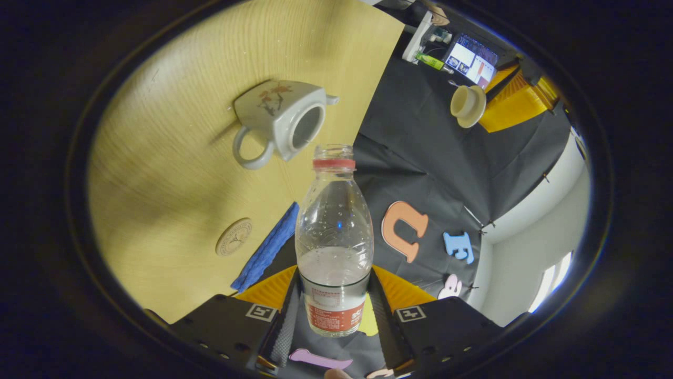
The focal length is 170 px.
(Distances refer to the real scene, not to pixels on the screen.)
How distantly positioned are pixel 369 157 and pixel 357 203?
711 mm

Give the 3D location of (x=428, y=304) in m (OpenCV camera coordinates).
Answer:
(0.051, 0.060, 0.068)

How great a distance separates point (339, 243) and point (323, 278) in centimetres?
3.0

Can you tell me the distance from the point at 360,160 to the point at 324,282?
0.732 m

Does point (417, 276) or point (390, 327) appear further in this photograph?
point (417, 276)

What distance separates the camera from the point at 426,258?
2.200 ft

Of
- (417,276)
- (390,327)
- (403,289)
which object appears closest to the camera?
(390,327)

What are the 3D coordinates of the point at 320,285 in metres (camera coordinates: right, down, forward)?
(-0.009, 0.060, 0.105)

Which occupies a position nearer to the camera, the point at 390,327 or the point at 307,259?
the point at 390,327

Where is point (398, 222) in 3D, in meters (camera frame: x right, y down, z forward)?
(0.283, 0.080, 0.711)

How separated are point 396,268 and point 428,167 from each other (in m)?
0.591

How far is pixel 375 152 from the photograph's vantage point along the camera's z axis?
2.481 ft

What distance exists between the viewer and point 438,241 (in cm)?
69.4

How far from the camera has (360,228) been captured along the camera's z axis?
0.352 ft

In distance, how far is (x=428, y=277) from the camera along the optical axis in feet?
2.161

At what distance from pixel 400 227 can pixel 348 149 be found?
2.218 ft

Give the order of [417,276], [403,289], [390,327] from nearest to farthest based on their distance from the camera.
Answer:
[390,327], [403,289], [417,276]

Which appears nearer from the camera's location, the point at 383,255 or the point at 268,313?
the point at 268,313

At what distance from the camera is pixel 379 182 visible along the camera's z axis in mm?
729

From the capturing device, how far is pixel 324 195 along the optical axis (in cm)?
10.8

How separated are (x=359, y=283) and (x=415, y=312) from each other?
51 millimetres

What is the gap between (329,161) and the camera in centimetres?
10.7

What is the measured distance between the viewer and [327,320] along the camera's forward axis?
0.110m
